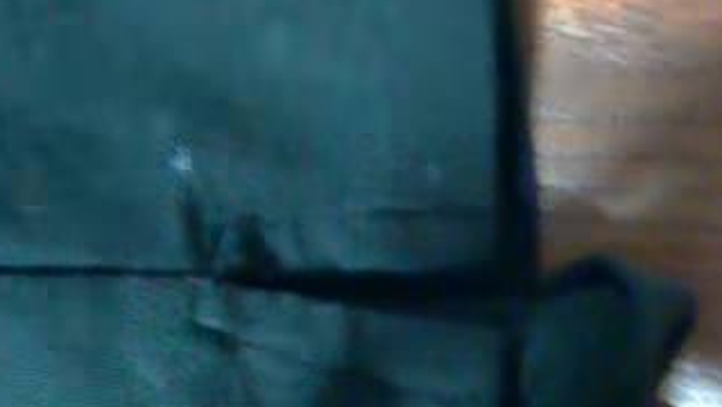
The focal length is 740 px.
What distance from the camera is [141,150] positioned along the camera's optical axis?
0.139 meters

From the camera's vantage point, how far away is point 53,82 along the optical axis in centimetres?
14.6

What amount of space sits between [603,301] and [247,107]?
69 millimetres

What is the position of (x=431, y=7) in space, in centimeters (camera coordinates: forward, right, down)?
(12.0, 1.1, -3.1)

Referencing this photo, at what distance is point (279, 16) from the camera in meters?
0.129

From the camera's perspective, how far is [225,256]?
0.428ft

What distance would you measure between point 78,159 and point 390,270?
0.066 metres

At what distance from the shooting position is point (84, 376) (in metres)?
0.137

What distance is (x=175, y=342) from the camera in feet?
0.429

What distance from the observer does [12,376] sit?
0.144 metres

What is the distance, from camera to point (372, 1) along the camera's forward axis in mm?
123

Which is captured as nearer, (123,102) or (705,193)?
(705,193)

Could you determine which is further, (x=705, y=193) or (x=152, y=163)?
(x=152, y=163)

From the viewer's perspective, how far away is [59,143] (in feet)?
0.477

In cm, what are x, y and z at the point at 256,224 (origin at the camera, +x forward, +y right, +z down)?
(12.9, -1.8, 0.4)

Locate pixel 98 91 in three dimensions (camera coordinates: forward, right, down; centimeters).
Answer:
(14.2, -4.9, -2.1)

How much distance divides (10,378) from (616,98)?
4.82 inches

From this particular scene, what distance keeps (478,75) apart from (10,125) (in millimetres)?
93

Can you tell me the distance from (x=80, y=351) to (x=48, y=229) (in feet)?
0.080

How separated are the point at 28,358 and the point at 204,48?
2.69 inches
